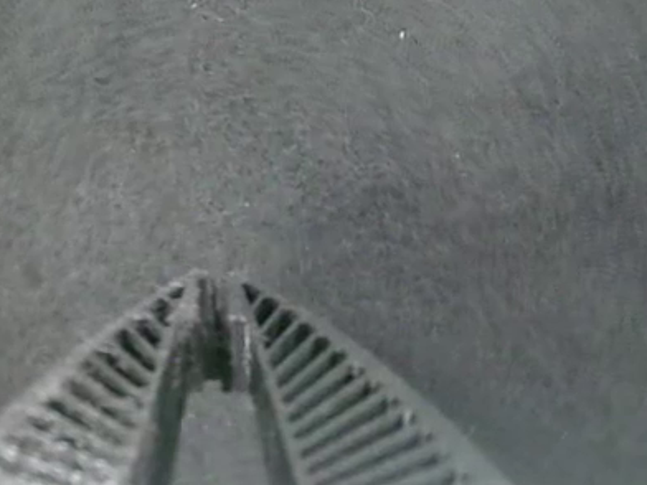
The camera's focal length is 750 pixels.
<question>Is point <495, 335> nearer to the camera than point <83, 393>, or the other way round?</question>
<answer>point <83, 393></answer>
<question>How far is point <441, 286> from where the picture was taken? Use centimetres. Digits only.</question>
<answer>16.7</answer>
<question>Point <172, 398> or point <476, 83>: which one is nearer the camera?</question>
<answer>point <172, 398></answer>
